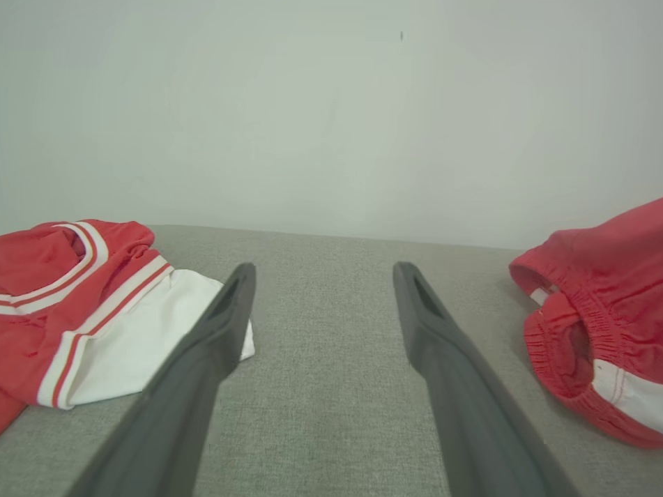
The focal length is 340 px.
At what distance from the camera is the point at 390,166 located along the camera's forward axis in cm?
55.3

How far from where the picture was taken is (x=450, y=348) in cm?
7.4

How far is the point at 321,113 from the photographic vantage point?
51.7cm

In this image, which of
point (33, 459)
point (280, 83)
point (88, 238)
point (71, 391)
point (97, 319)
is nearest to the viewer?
point (33, 459)

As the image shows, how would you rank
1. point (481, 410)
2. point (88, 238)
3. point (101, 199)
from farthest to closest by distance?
point (101, 199) → point (88, 238) → point (481, 410)

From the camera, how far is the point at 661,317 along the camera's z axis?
0.207m

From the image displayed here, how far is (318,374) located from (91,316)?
16.8 centimetres

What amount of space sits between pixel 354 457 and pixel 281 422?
4.7 cm

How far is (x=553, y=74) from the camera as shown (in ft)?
1.645

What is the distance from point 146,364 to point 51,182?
51.6 cm

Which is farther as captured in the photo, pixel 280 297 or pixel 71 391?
pixel 280 297

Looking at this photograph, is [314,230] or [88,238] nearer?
[88,238]

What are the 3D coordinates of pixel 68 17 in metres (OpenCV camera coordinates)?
(-0.364, -0.322, 0.450)

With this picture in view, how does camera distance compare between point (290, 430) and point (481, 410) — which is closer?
point (481, 410)

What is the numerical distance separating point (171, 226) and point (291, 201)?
0.669 feet

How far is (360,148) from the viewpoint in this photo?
54.0 cm

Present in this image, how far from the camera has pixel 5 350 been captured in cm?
19.9

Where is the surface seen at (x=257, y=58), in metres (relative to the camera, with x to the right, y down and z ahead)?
(-0.104, -0.270, 0.483)

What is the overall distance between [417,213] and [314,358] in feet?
1.346

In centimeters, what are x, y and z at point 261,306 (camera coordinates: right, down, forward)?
(-5.9, 5.0, 28.6)

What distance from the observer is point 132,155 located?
53.5cm

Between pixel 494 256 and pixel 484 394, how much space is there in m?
0.393

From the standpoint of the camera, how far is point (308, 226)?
1.945ft
